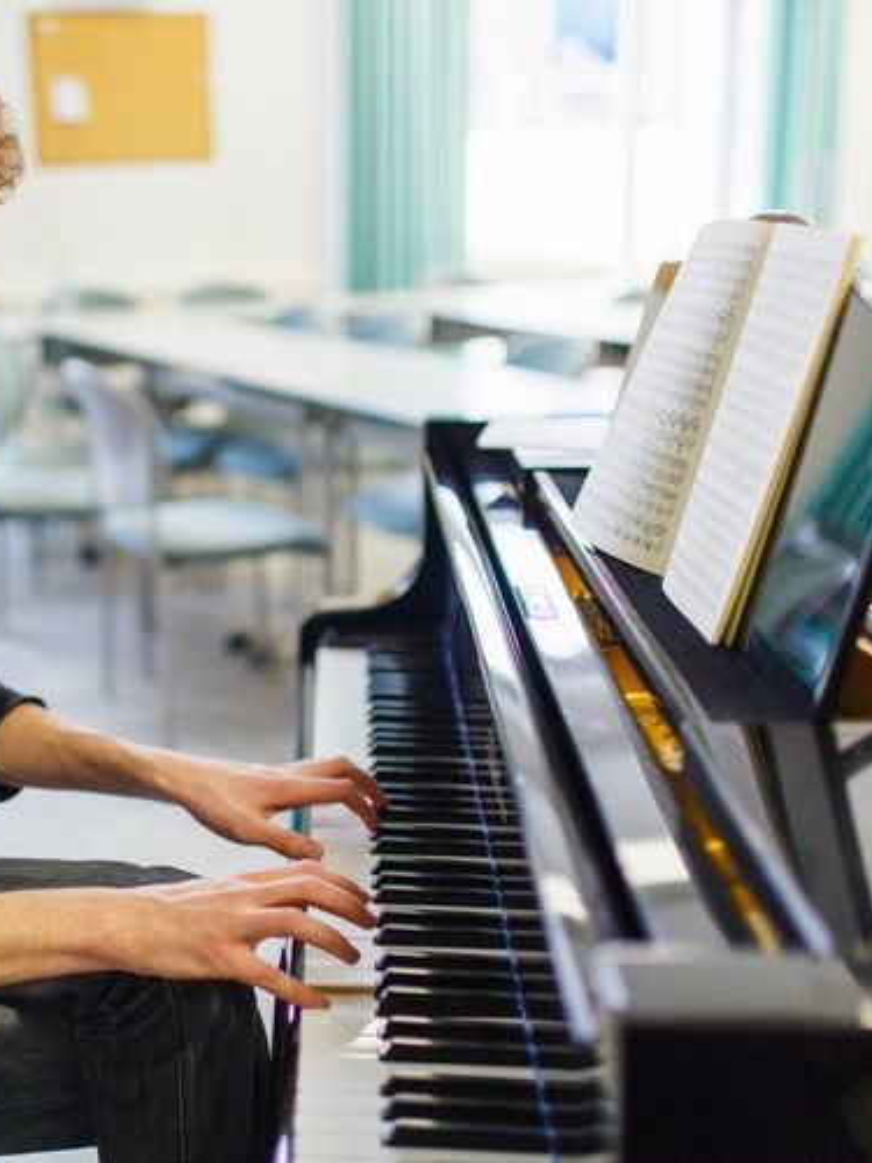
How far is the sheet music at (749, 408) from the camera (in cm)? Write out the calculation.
Endpoints: (822, 227), (694, 625)
Physical span ≈ 29.9 cm
Apparent span = √((822 - 694)² + (625 - 227)²) = 418 px
Focal length ≈ 1600 px
Distance from the camera = focal length × physical span / apparent span = 1600 × 29.9 / 418 = 114.4 cm
